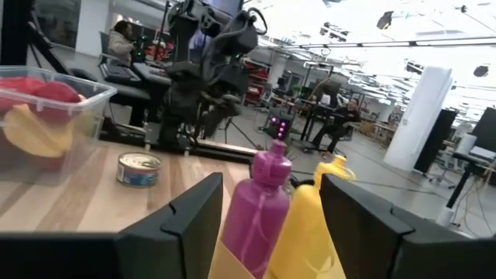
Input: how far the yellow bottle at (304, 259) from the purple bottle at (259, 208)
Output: 11.6 cm
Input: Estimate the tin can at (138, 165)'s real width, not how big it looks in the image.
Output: 7.3 cm
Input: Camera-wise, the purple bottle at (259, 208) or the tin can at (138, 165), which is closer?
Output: the purple bottle
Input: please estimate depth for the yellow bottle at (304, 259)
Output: 33.9 cm
